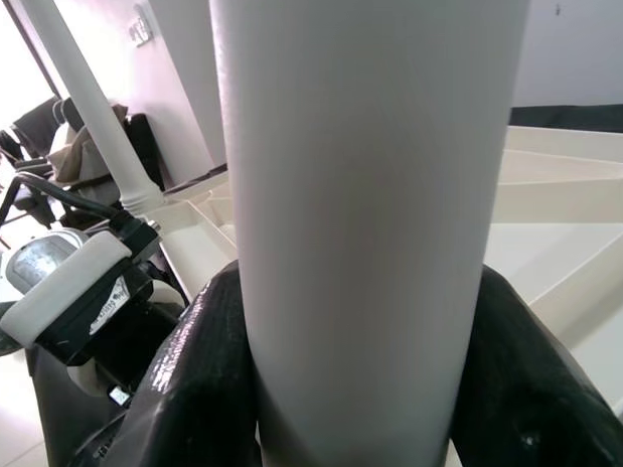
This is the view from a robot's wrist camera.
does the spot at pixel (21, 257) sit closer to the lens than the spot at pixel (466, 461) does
nope
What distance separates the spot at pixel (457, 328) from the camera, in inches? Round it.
2
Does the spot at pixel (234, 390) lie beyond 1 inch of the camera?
yep
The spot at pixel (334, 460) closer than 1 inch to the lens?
nope
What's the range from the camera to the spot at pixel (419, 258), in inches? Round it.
2
